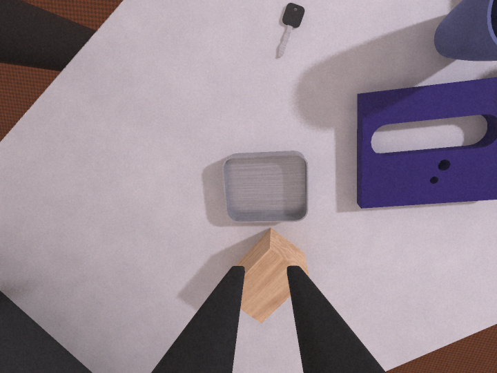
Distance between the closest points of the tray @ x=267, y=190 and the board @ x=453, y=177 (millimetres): 63
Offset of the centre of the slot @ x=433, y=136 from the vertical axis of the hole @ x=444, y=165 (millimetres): 38
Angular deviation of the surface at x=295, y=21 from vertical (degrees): 90
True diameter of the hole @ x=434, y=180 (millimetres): 9
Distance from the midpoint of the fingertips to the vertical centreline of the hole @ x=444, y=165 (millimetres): 199
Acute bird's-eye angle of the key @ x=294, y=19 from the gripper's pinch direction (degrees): 69
